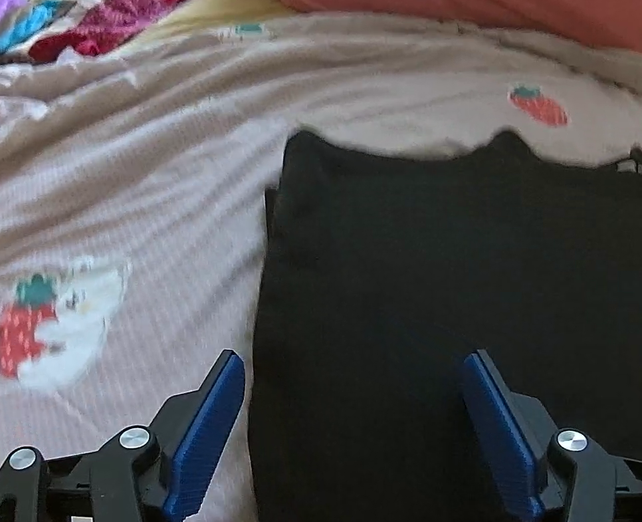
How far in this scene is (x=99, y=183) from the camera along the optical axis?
0.837 feet

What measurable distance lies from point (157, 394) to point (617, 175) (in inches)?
12.29

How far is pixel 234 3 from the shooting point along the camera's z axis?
557 mm

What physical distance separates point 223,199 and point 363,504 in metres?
0.19

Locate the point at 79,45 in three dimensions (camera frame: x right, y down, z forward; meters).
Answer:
(-0.353, -0.305, 0.453)

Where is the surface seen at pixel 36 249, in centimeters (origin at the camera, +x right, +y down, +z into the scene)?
(-18.9, -0.7, 22.3)

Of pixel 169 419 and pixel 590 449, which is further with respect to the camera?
pixel 169 419

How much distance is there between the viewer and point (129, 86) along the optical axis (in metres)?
0.32

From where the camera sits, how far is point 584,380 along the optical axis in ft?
0.42

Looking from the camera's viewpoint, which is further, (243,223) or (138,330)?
(243,223)

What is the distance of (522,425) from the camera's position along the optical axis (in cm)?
7.8

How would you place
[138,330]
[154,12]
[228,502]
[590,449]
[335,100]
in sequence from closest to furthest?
[590,449] → [228,502] → [138,330] → [335,100] → [154,12]

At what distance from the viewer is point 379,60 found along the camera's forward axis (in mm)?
353

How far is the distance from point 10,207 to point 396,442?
0.29 meters

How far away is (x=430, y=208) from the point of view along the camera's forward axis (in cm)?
20.3

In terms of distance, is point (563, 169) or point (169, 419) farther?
point (563, 169)

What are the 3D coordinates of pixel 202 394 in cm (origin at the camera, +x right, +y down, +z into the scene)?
(-3.1, 3.4, 9.8)

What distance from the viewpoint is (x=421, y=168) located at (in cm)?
23.3

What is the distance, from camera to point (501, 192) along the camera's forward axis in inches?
8.83

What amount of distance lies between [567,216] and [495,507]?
17.1 centimetres

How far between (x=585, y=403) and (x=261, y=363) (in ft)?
0.40

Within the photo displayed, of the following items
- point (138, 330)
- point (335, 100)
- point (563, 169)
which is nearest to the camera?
point (138, 330)

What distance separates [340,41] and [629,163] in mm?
275
